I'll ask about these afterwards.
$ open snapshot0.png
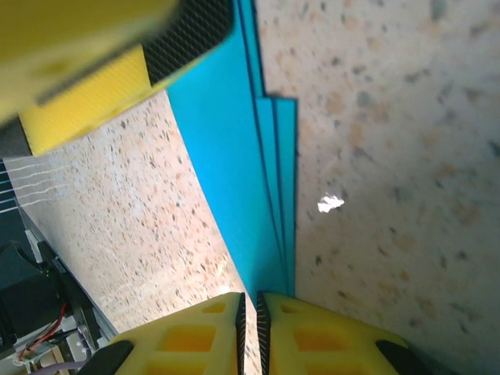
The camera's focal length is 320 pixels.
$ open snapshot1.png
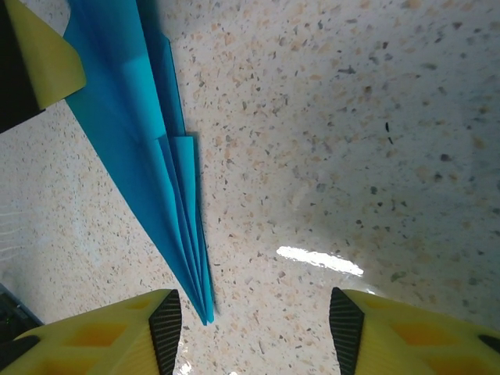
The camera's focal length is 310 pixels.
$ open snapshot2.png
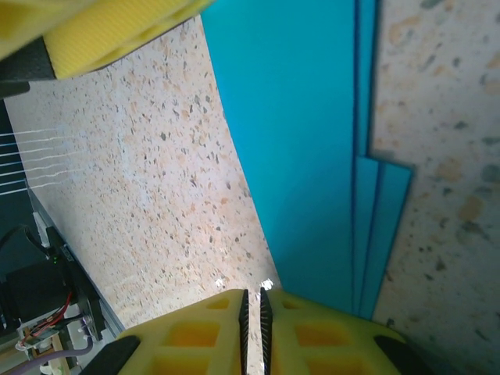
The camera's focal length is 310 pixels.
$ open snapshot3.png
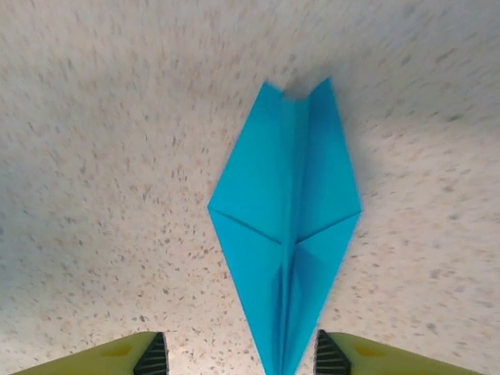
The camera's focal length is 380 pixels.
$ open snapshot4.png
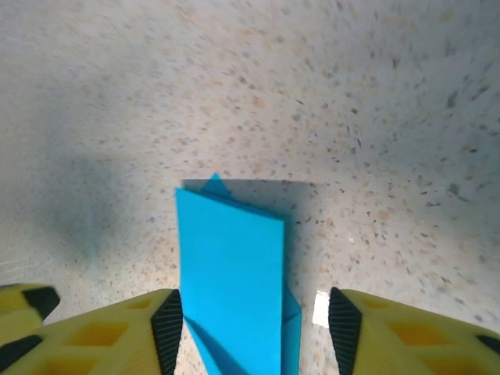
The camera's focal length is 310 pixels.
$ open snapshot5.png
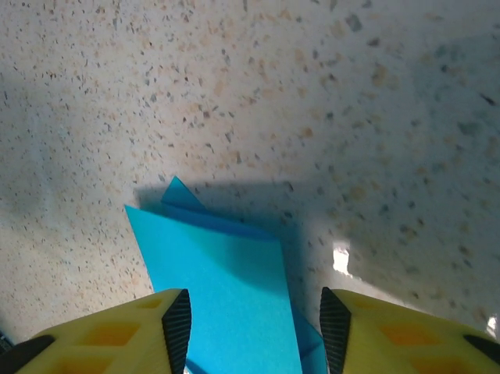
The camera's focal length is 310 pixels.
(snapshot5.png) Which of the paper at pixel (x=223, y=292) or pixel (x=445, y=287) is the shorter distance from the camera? Pixel (x=445, y=287) is in front.
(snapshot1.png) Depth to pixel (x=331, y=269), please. That's 11 cm.
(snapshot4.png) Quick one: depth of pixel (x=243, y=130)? The camera is 17 cm from pixel (x=243, y=130).
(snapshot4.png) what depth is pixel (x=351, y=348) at I'd estimate 7 cm.
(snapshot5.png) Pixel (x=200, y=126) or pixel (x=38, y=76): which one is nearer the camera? Looks like pixel (x=200, y=126).
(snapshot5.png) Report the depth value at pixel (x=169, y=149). Looks like 13 cm.
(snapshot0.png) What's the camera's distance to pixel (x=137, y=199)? It's 14 cm away.
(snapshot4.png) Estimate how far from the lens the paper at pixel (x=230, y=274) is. Roughly 17 cm.
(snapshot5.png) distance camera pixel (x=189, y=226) Estimated at 12 cm.
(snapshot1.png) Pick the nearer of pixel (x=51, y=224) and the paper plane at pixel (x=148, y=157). The nearer one is the paper plane at pixel (x=148, y=157).
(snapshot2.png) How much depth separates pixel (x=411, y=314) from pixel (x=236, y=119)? 2 cm farther.
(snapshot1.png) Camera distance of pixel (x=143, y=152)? 16 cm, roughly.
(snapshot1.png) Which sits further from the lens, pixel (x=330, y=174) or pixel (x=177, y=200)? My answer is pixel (x=177, y=200).
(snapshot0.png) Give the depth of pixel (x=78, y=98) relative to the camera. It's about 7 cm away.
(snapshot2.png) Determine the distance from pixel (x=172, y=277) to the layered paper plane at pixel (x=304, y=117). Straight line: 12 cm.
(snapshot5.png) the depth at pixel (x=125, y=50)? Roughly 13 cm.
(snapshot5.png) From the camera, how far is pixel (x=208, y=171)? 12 cm, roughly.
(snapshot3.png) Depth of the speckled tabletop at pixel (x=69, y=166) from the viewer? I'd estimate 29 cm.
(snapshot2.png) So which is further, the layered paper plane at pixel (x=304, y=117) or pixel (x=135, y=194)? Pixel (x=135, y=194) sits farther back.
